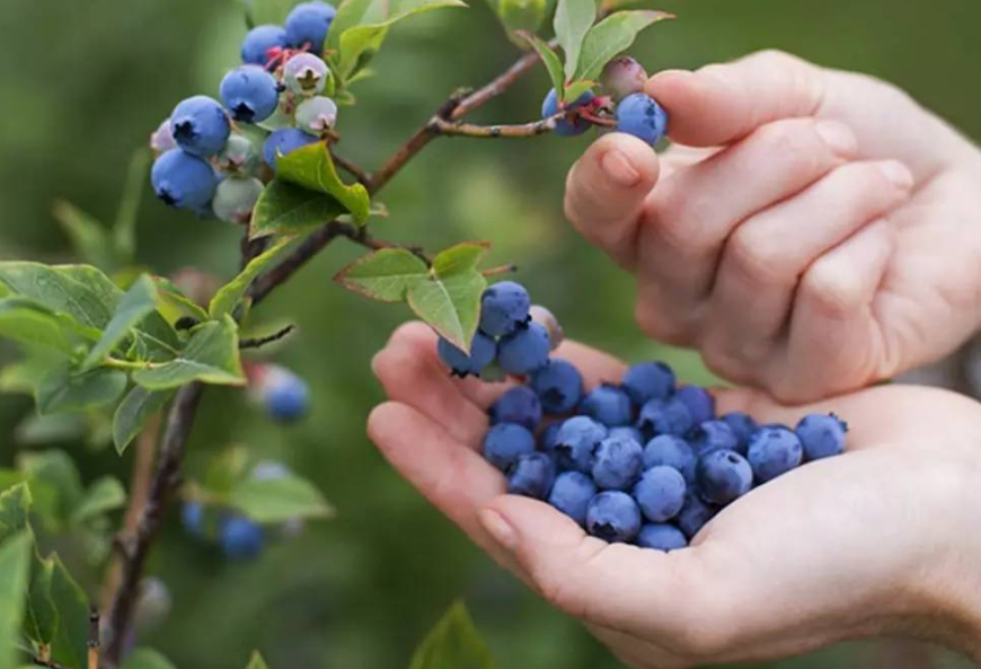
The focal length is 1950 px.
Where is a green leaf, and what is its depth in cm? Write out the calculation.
Position in the image: (200, 360)
Endpoints: (140, 385), (237, 343)
Size in pixels = √((237 − 140)² + (385 − 343)²) = 106 px
Actual size ≈ 2.3 cm
Distance = focal length × actual size ÷ size in pixels = 1950 × 2.3 ÷ 106 = 42.3 cm
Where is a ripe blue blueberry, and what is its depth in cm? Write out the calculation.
Position in the image: (183, 179)
Endpoints: (153, 166), (213, 194)
Size in pixels = √((213 − 153)² + (194 − 166)²) = 66 px
Actual size ≈ 1.6 cm
Distance = focal length × actual size ÷ size in pixels = 1950 × 1.6 ÷ 66 = 47.3 cm
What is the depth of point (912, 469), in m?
0.521
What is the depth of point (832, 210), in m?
0.561
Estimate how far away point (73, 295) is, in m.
0.442
